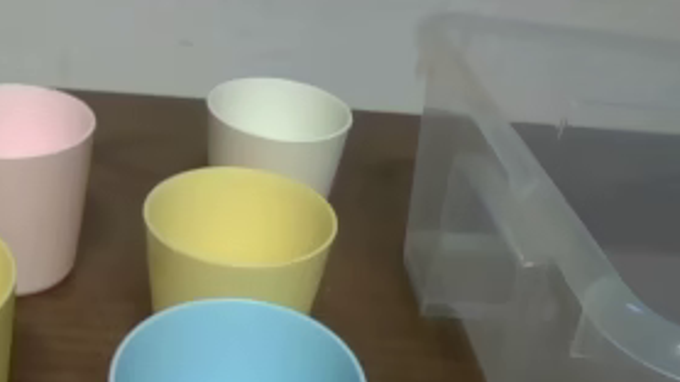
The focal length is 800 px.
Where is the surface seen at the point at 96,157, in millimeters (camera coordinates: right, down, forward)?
(-156, -21, 501)

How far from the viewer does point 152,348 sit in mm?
247

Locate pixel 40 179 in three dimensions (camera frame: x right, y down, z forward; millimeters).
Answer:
(-131, -5, 339)

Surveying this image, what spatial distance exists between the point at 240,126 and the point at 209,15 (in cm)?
18.0

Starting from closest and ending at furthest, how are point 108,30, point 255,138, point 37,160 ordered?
point 37,160, point 255,138, point 108,30

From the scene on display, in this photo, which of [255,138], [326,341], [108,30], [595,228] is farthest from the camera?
[108,30]

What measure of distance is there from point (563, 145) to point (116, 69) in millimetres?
326

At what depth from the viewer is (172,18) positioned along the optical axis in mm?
573

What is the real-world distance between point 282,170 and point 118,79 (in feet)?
0.82

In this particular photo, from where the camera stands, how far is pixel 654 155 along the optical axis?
46.9cm

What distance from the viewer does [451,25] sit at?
413 mm

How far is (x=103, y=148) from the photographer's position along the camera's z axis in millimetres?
516

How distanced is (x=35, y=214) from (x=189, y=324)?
0.427ft

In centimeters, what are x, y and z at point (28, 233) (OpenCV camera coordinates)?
(-14.2, 1.9, 35.3)

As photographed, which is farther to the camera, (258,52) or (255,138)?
(258,52)

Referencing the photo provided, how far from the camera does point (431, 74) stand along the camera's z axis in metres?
0.37

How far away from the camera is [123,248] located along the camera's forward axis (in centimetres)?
42.3

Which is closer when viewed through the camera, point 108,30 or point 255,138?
point 255,138

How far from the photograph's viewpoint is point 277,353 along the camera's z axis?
266mm

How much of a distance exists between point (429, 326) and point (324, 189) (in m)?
0.09

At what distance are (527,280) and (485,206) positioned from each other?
0.06 meters

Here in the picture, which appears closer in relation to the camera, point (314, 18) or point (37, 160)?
point (37, 160)

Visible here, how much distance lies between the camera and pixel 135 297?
388 mm
